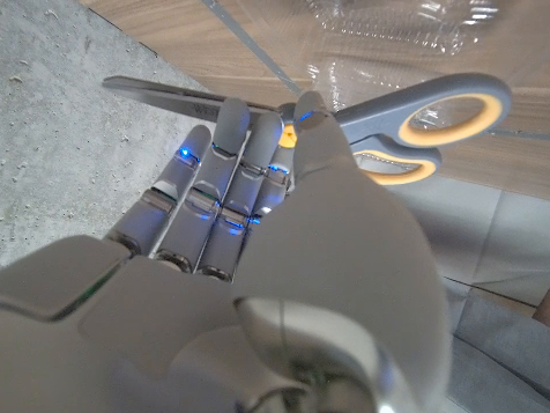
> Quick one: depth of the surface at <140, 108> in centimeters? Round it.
Approximately 42 centimetres.
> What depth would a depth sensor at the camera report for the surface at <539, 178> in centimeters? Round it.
Approximately 37 centimetres.
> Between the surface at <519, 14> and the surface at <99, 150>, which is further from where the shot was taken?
The surface at <99, 150>.
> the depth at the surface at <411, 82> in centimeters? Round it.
Approximately 24 centimetres.
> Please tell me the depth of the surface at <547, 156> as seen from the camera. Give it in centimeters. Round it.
Approximately 31 centimetres.
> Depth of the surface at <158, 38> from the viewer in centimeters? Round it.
Approximately 34 centimetres.
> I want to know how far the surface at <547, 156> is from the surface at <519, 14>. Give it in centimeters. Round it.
Approximately 22 centimetres.
